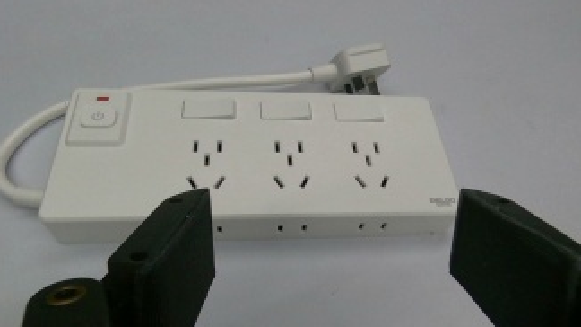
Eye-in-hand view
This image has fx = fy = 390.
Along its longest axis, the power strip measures 21cm.
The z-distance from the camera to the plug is 24cm.
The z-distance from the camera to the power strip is 21cm.
